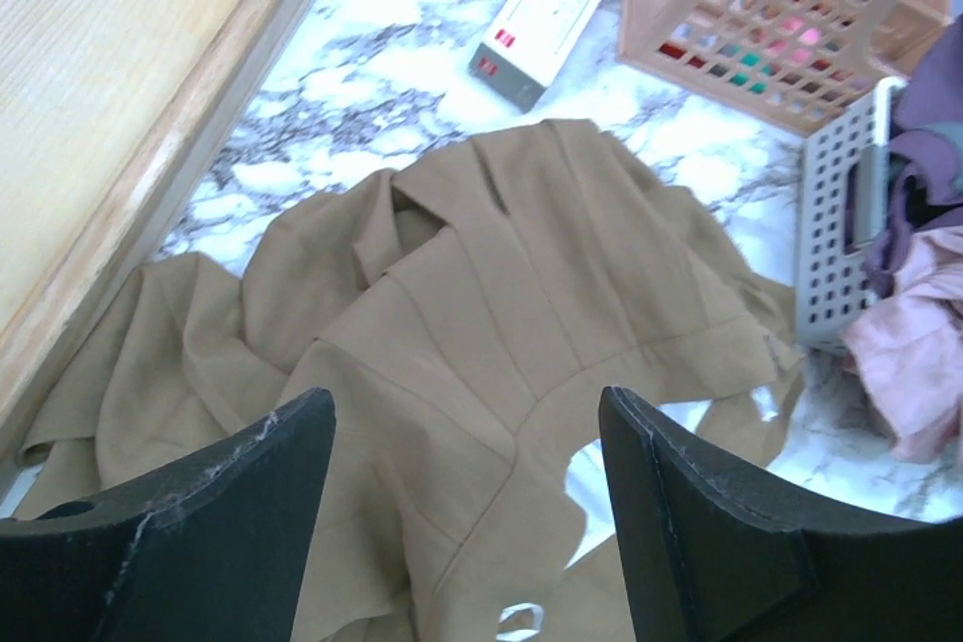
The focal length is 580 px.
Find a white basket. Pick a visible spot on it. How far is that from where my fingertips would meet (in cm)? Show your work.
Where the fingertips would meet: at (469, 401), depth ≈ 14.9 cm
White basket: at (844, 146), depth ≈ 46.1 cm
Ahead = object depth − fingertip depth = 46.1 − 14.9 = 31.2 cm
Right of the fingertips ≈ 28.6 cm
Down from the fingertips ≈ -16.5 cm
Straight-line distance = √(ahead² + right² + down²) = √(31.2² + 28.6² + (-16.5)²) = 45.4 cm
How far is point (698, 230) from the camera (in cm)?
41.0
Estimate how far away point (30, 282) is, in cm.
29.5
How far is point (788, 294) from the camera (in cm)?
43.4
